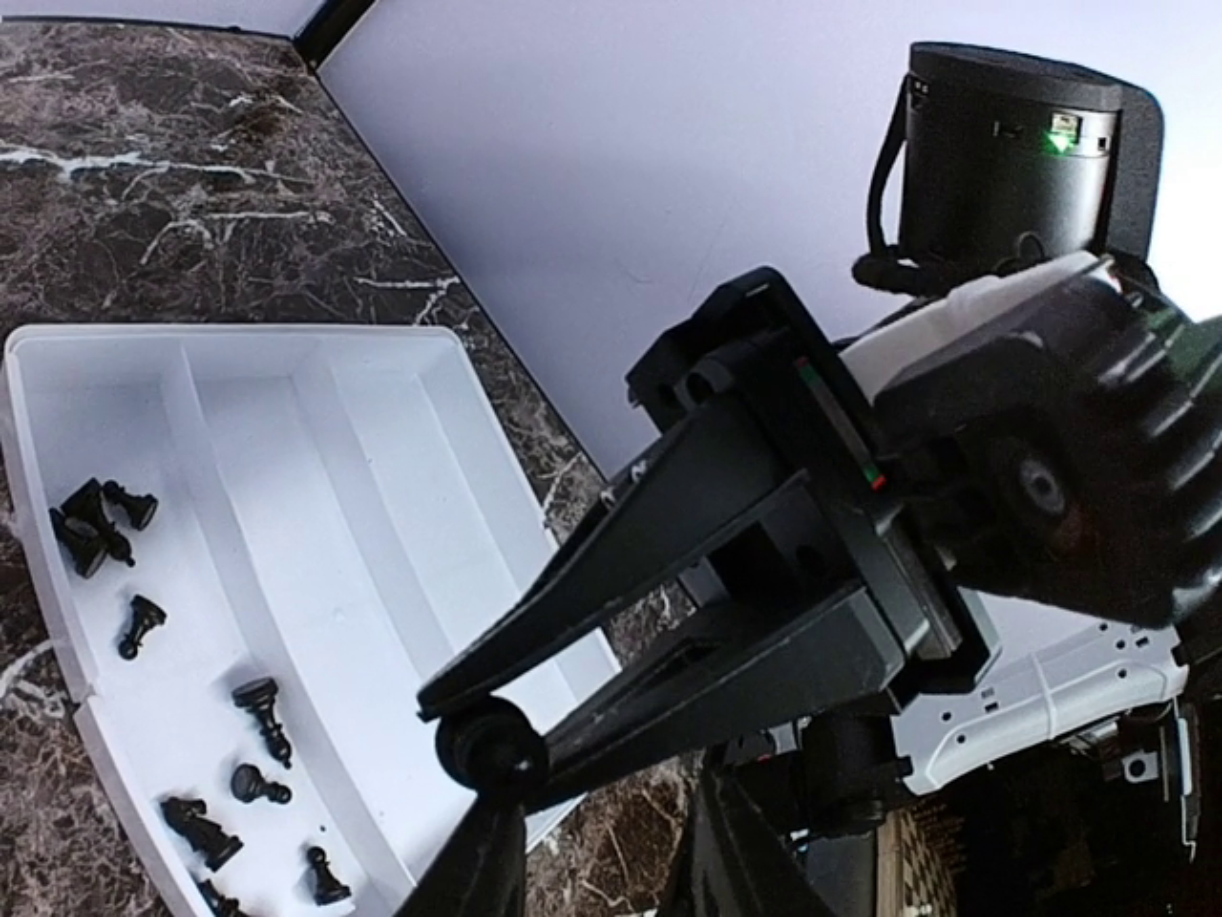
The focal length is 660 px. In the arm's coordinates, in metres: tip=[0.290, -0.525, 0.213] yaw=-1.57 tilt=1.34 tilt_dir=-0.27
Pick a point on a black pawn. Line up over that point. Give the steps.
Black pawn: at (329, 889)
Where the gripper would land: (610, 808)
Offset right in the image ≈ 0.046 m (measured parallel to the ground, though from here the point appears left of the landing spot)
Offset up in the image ≈ 0.001 m
Image right, in the arm's axes = (cos(yaw), sin(yaw)) = (cos(-1.57), sin(-1.57)) = (0.001, -1.000)
Image up, in the arm's axes = (-sin(yaw), cos(yaw)) = (1.000, 0.001)
Move = offset right × image right + offset up × image up = 0.046 × (0.001, -1.000) + 0.001 × (1.000, 0.001) = (0.001, -0.046) m
New position = tip + move = (0.290, -0.525) + (0.001, -0.046) = (0.291, -0.571) m
Distance to move = √(0.001² + (-0.046)²) = 0.046 m
Lined up before the move (within 0.02 m)? 0.046 ≥ 0.02, so no
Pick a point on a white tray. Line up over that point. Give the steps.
White tray: at (346, 526)
Where the gripper would land: (610, 808)
Offset right in the image ≈ 0.018 m (measured parallel to the ground, though from here the point appears left of the landing spot)
Offset up in the image ≈ 0.173 m
Image right, in the arm's axes = (cos(yaw), sin(yaw)) = (cos(-1.57), sin(-1.57)) = (0.001, -1.000)
Image up, in the arm's axes = (-sin(yaw), cos(yaw)) = (1.000, 0.001)
Move = offset right × image right + offset up × image up = 0.018 × (0.001, -1.000) + 0.173 × (1.000, 0.001) = (0.173, -0.018) m
New position = tip + move = (0.290, -0.525) + (0.173, -0.018) = (0.463, -0.543) m
Distance to move = √(0.173² + (-0.018)²) = 0.174 m
Lined up before the move (within 0.02 m)? 0.174 ≥ 0.02, so no
